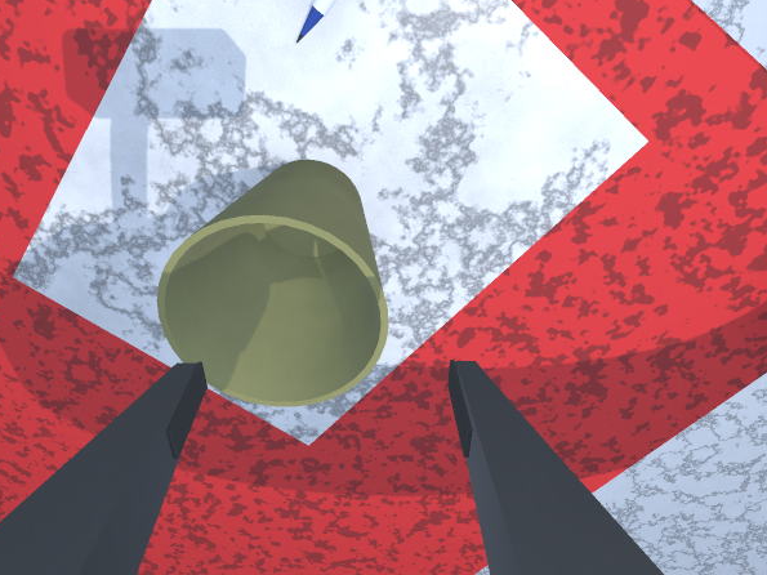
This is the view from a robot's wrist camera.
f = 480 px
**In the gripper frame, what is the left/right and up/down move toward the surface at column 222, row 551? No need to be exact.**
13 centimetres to the left, then 39 centimetres down

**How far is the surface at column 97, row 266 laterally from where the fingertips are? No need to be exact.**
16 centimetres to the left

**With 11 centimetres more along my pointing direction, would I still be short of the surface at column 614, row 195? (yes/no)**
yes

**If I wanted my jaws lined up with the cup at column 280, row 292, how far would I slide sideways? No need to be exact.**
4 centimetres to the left

